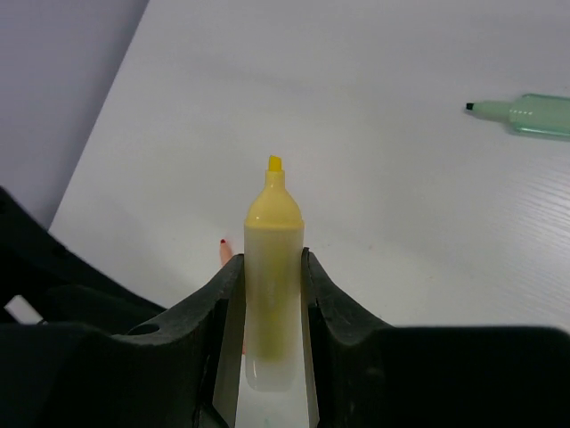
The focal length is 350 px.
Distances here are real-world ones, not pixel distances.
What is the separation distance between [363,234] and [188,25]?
372 millimetres

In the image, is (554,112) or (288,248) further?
(554,112)

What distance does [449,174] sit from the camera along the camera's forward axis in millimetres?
274

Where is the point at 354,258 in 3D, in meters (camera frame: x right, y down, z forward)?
(0.058, 0.035, 0.299)

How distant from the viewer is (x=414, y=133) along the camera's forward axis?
293 millimetres

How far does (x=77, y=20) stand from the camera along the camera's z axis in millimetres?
482

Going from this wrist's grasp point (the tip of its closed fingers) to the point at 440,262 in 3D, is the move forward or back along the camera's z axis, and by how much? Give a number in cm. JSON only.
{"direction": "forward", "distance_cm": 11.6}

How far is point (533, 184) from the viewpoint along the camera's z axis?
0.805 ft

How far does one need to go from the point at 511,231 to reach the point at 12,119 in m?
0.596

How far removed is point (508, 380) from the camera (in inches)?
1.20

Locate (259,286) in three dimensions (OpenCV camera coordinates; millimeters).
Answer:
(-11, 28, 140)

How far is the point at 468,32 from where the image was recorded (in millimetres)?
286

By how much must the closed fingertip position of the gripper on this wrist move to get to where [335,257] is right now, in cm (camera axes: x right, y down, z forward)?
(4.7, 1.6, 15.8)

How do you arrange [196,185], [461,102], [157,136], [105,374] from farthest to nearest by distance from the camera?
[157,136]
[196,185]
[461,102]
[105,374]

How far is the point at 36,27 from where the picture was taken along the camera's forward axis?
453 millimetres

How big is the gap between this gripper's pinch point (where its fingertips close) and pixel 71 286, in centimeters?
9.7

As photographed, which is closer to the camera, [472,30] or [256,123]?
[472,30]

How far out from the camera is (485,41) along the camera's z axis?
0.914ft

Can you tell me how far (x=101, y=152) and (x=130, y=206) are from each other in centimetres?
11.8

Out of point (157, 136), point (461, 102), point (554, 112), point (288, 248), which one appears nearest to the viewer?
point (288, 248)

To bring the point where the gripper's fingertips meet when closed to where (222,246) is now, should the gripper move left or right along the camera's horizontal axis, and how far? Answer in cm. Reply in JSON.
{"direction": "left", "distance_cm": 6.3}

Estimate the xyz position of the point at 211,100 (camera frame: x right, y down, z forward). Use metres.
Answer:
(-0.089, -0.138, 0.417)

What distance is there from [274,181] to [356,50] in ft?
0.840

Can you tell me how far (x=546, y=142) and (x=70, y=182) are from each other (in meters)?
0.590

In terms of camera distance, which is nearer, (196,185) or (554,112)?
(554,112)

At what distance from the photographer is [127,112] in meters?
0.493

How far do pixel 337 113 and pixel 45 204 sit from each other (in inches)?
19.19
